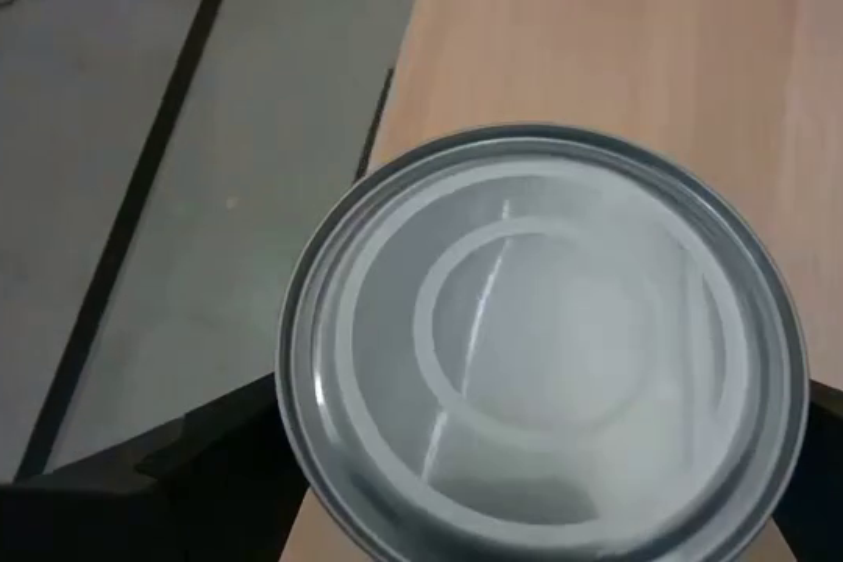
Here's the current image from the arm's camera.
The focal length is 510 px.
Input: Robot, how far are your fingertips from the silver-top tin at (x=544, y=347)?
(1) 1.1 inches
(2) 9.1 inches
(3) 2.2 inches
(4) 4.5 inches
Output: 1
